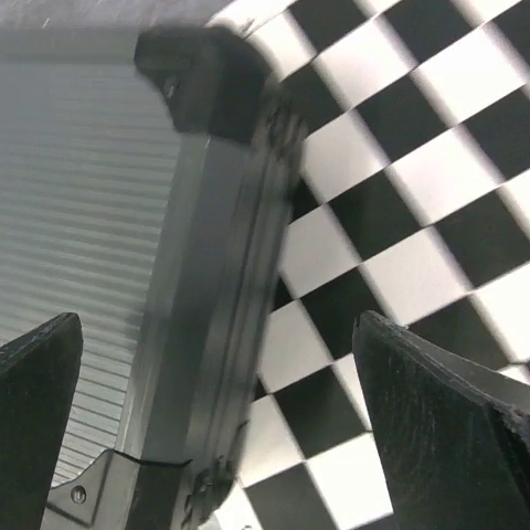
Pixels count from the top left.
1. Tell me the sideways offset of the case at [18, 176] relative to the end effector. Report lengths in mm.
Left 83 millimetres
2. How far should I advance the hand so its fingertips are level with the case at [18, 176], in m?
Around 0.072 metres
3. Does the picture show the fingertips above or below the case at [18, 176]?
Below
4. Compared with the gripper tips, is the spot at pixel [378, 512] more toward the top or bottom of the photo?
Bottom
